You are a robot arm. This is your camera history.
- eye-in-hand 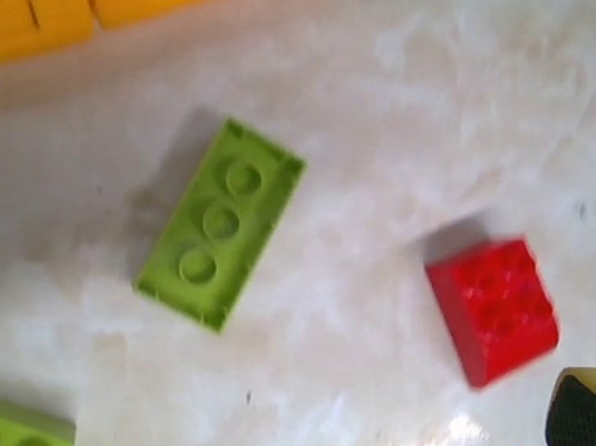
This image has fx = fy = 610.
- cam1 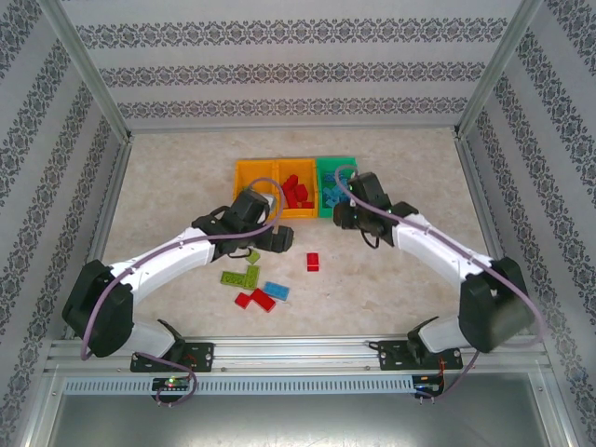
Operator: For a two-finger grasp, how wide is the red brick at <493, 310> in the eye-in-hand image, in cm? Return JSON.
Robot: {"result_cm": 3.6}
